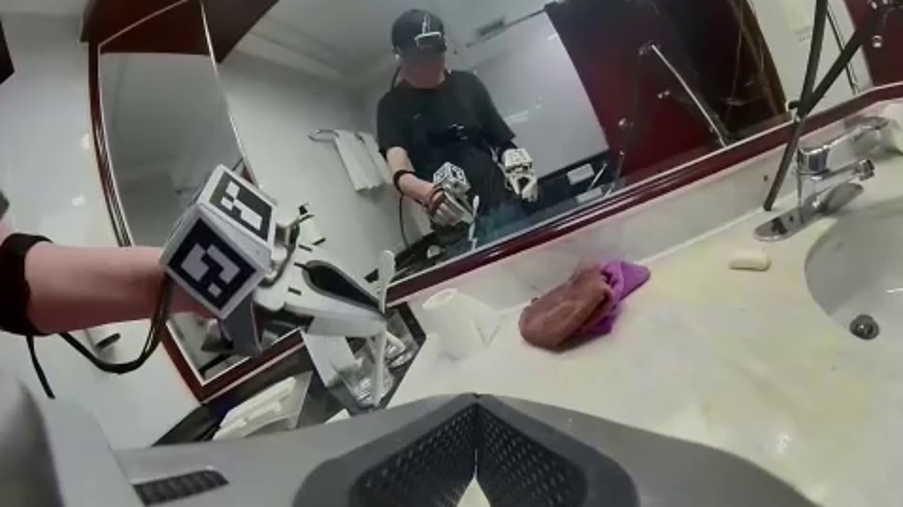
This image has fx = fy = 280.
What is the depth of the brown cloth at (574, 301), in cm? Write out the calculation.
Actual size ≈ 14.0 cm
Opposite edges: (525, 340), (603, 279)
Apparent size = √((603 − 525)² + (340 − 279)²) = 99 px
Distance from the camera = focal length × actual size ÷ apparent size = 280 × 14.0 ÷ 99 = 39.6 cm
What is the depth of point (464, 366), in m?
0.42
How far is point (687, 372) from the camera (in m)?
0.23
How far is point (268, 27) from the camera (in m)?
0.93
